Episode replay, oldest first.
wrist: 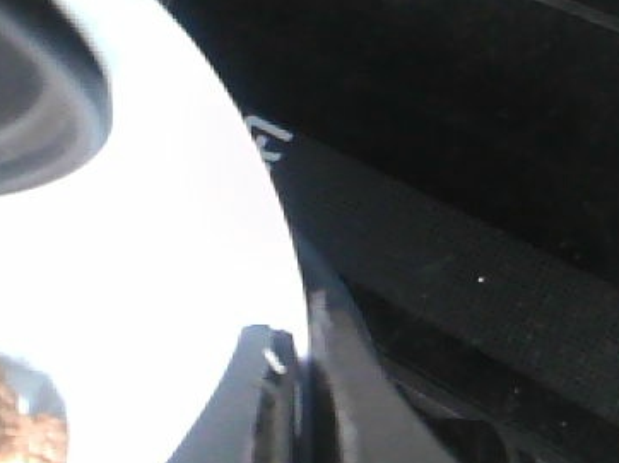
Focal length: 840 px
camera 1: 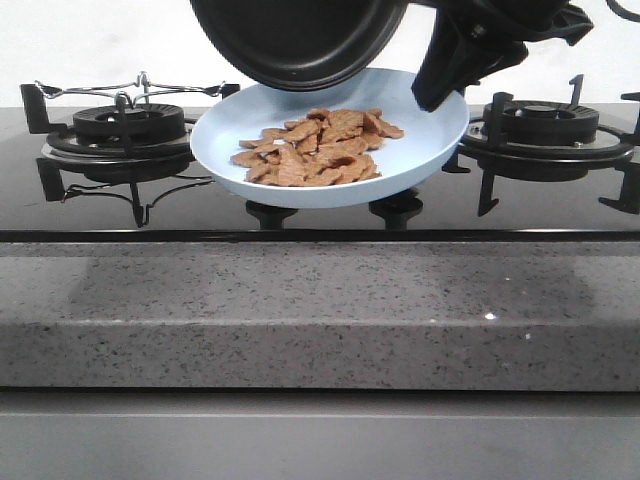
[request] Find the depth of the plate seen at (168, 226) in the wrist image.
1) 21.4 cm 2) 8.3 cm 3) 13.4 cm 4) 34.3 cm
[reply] 3
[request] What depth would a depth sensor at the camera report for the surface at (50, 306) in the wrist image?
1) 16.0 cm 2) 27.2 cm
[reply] 1
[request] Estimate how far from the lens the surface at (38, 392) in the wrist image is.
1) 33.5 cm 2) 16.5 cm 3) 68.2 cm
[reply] 2
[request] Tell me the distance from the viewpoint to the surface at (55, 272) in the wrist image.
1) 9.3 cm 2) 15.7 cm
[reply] 2
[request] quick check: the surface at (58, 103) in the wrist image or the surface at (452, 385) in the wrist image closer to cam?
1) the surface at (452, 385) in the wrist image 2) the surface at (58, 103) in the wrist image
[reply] 2
